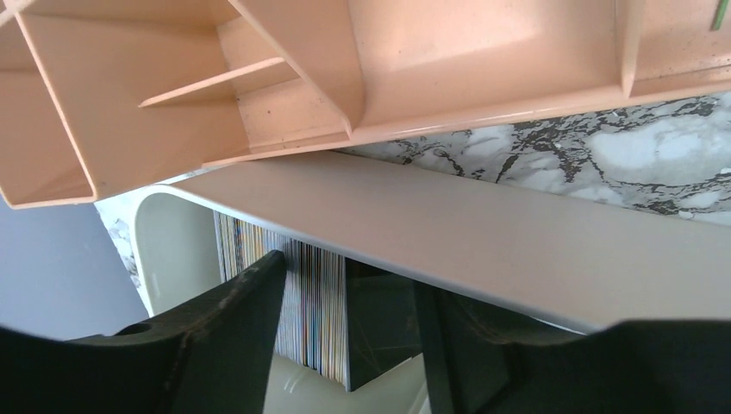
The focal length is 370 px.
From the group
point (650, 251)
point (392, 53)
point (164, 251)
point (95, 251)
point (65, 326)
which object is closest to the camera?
point (650, 251)

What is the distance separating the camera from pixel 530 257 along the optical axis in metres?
0.100

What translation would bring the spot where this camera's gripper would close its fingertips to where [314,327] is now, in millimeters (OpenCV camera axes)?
(-16, 30, 7)

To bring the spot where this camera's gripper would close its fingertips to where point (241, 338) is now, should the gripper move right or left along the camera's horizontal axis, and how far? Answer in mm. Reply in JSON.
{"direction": "left", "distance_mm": 25}

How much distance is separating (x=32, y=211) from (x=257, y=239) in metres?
0.294

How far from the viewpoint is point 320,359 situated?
163 millimetres

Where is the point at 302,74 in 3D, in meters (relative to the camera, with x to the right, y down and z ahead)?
(-0.019, -0.040, 0.108)

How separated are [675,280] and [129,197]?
32.8cm

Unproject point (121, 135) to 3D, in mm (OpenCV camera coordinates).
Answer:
(-92, -28, 138)

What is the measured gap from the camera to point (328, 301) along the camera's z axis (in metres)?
0.147

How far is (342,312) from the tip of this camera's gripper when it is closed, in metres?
0.021

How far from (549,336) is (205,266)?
14.7 centimetres

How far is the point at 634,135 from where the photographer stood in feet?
0.410

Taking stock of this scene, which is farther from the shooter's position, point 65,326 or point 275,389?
point 65,326

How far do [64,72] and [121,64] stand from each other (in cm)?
2.0

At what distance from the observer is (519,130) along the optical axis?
14.1 centimetres

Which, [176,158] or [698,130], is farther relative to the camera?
[176,158]

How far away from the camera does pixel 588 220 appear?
0.405ft

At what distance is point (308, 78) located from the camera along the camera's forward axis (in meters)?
0.108

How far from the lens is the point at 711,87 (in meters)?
0.081

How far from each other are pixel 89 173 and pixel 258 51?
87 mm

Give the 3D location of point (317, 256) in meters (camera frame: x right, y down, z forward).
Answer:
(-0.019, 0.017, 0.139)

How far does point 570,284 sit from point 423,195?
0.059 m

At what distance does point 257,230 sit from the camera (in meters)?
0.150

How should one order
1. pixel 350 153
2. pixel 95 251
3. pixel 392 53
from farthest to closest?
1. pixel 95 251
2. pixel 350 153
3. pixel 392 53

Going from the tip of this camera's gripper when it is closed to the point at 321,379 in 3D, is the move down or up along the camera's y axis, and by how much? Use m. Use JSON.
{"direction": "down", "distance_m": 0.056}

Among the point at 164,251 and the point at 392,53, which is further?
the point at 164,251
